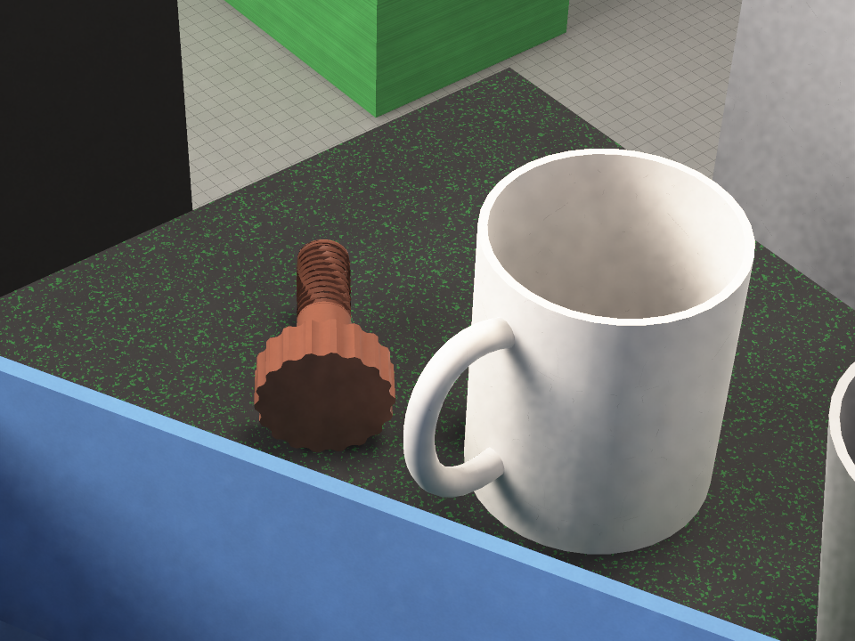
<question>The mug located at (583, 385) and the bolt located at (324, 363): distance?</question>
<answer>They're about 9.8 centimetres apart.</answer>
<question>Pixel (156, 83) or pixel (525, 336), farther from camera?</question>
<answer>That would be pixel (156, 83).</answer>
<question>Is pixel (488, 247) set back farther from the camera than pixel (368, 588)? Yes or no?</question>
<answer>Yes.</answer>
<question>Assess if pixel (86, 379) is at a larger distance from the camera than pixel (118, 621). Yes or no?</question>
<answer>Yes.</answer>
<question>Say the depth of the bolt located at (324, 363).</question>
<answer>Approximately 61.8 centimetres.</answer>
